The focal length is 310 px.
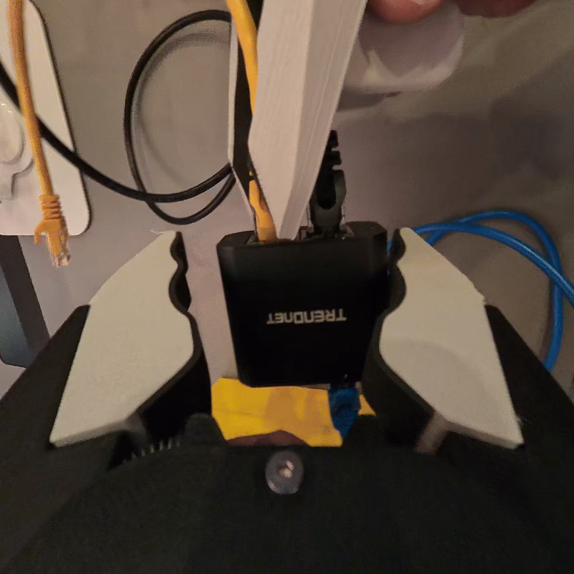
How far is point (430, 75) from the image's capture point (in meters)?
0.079

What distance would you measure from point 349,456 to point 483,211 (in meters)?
0.236

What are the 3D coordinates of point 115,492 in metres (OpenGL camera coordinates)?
(-0.025, -0.030, -0.050)

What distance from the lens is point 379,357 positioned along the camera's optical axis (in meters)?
0.073

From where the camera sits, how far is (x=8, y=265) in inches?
15.95

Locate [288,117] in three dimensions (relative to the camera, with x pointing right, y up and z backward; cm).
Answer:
(0.0, 3.9, -6.8)

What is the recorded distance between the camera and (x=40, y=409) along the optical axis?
65 mm

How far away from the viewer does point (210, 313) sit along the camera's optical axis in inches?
13.41

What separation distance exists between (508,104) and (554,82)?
2.6 cm

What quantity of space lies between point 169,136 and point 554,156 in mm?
300

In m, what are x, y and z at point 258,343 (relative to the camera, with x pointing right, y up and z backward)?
(-0.009, -0.017, -0.106)

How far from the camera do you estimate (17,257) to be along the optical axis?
1.291ft

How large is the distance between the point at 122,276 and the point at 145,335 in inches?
1.10

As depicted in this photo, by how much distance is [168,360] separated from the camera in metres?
0.073

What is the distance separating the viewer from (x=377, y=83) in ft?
0.245

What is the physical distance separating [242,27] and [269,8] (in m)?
0.020

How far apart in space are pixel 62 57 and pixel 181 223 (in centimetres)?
18.9

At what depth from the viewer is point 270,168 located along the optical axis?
0.077m
